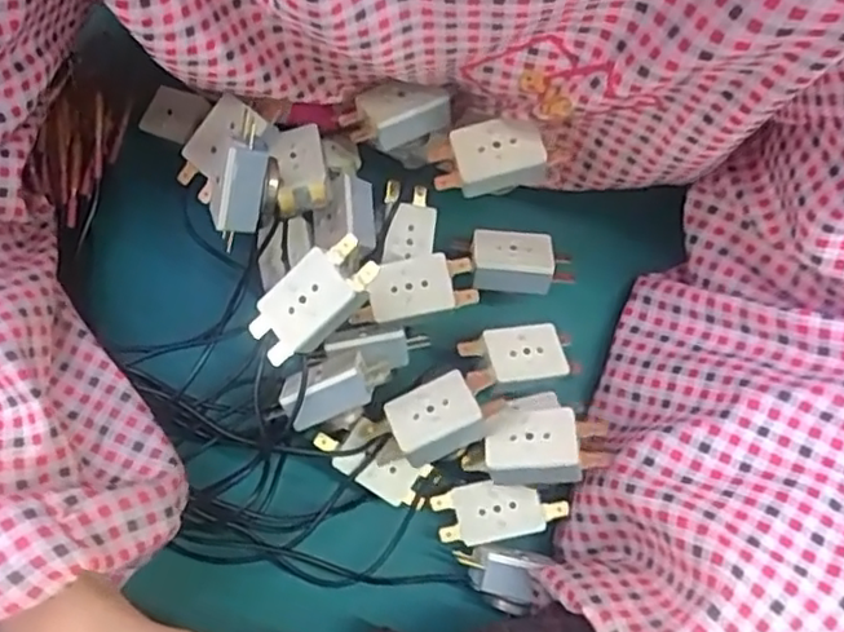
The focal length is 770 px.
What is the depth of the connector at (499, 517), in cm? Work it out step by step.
Edges: (438, 531), (569, 505)
Real span ≈ 6.2 cm
Apparent span = √((569 − 438)² + (531 − 505)²) = 134 px
Depth = focal length × real span ÷ apparent span = 770 × 6.2 ÷ 134 = 35.6 cm
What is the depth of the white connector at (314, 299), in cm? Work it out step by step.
Edges: (269, 362), (374, 262)
Real span ≈ 6.0 cm
Apparent span = √((374 − 269)² + (362 − 262)²) = 145 px
Depth = focal length × real span ÷ apparent span = 770 × 6.0 ÷ 145 = 31.9 cm
